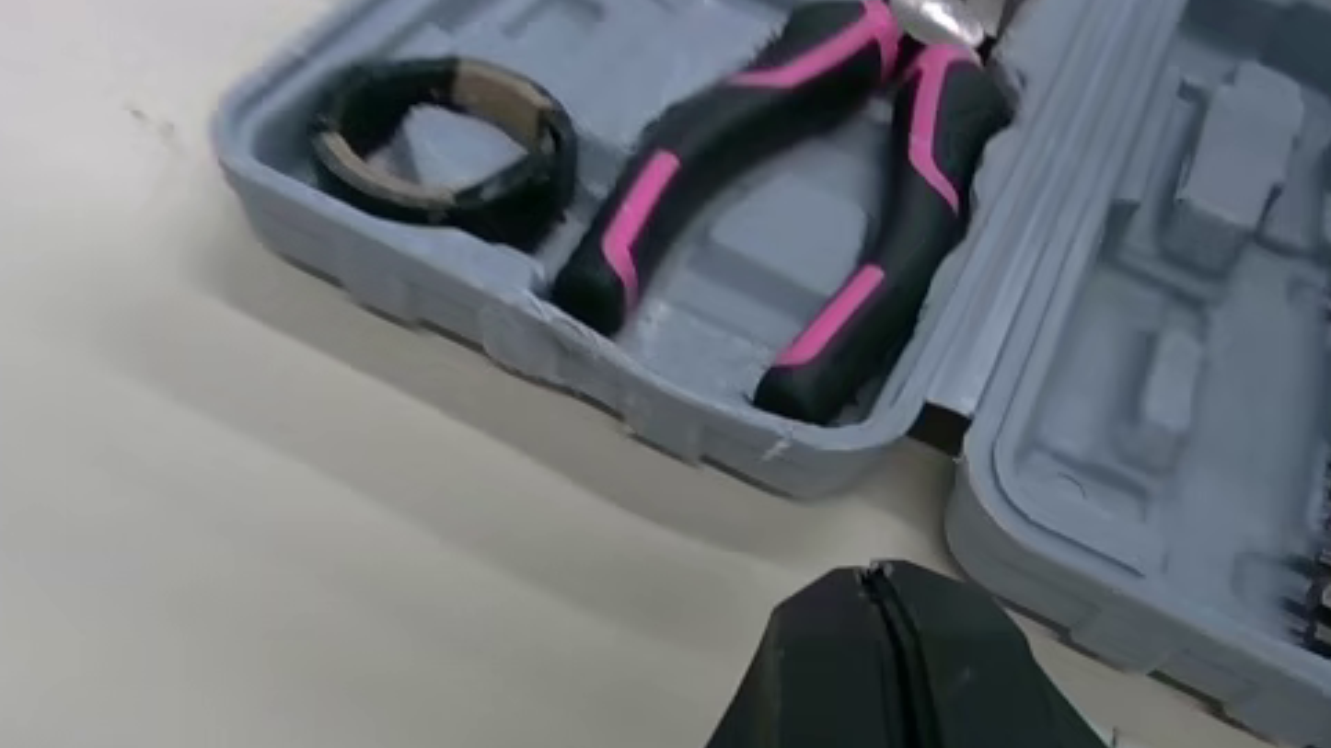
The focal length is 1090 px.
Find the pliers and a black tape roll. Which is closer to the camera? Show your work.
Pliers: at (923, 37), depth: about 22.5 cm
Black tape roll: at (512, 205), depth: about 17.5 cm
Compare the depths: 17.5 < 22.5
Closer: black tape roll
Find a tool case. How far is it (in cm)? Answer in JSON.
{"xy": [1144, 354], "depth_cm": 19.6}
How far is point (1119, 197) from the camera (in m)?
0.212
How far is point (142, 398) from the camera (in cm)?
16.2
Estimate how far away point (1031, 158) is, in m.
0.210
